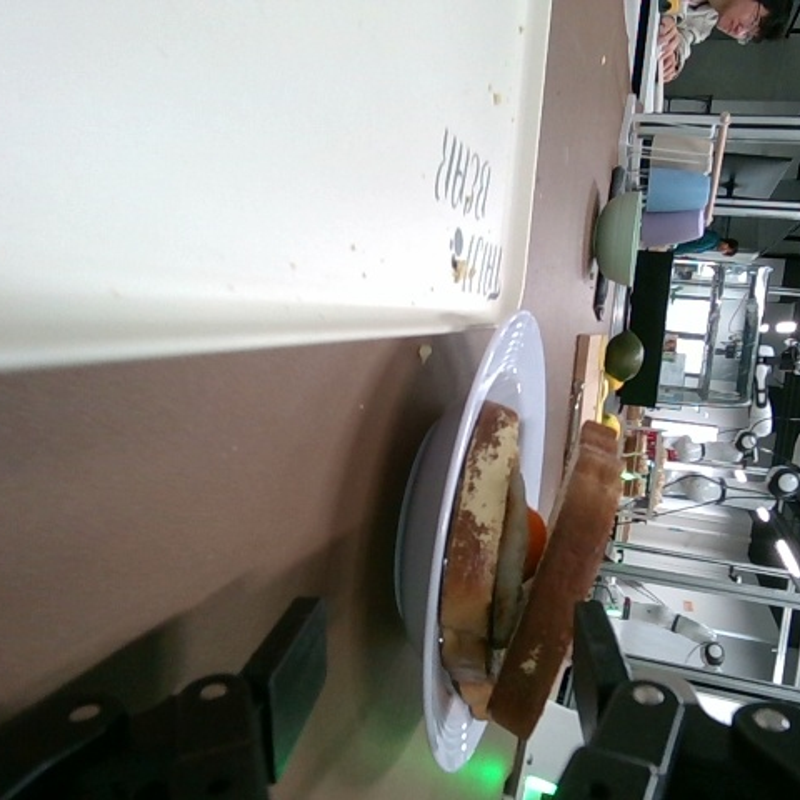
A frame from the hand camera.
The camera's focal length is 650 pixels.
How far am I from the plate at (x=415, y=545), measured at the fingertips? I need it in centimetres. Tell me briefly.
Answer:
Around 8.3 cm to the plate at (x=415, y=545).
